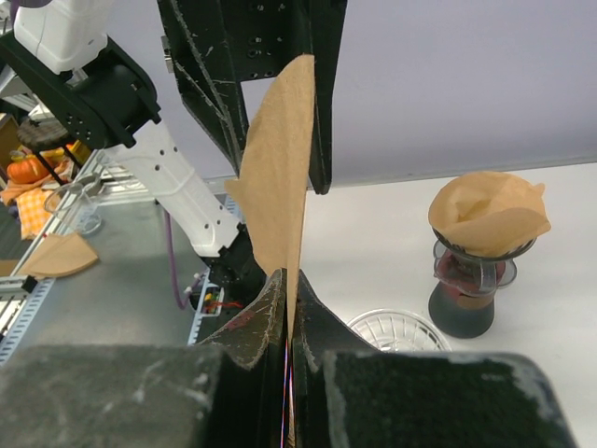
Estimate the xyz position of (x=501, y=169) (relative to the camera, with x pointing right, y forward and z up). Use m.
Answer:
(0.416, 0.743, 0.118)

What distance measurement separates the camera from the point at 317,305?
103mm

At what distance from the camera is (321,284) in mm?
630

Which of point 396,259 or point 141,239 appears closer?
point 396,259

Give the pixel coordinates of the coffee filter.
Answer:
[278,168]

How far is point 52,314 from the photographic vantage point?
2.283ft

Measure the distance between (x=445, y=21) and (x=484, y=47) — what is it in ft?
0.284

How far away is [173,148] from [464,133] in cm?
57.5

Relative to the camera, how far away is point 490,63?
63.1cm

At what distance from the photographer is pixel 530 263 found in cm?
57.6

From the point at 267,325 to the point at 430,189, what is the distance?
0.697 m

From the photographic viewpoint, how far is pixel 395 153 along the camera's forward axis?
0.784 m

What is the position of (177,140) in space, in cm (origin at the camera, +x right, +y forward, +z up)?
(-26.3, 79.5, 18.9)

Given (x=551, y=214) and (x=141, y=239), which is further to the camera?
(x=141, y=239)

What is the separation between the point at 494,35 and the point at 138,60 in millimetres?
625

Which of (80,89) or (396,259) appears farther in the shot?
(396,259)

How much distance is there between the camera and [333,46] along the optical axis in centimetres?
15.4

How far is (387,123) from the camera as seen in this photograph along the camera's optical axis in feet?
2.401
